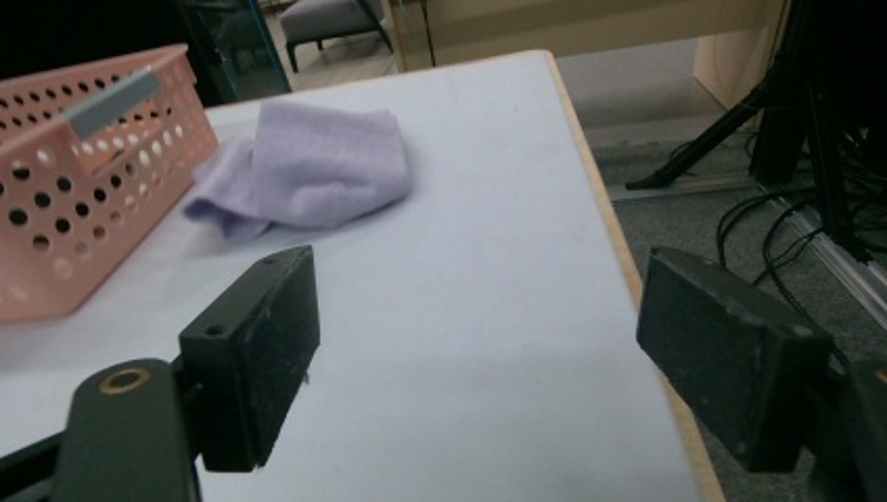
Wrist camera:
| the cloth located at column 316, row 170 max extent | 5 in |
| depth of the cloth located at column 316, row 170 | 10 in |
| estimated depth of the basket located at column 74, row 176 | 9 in |
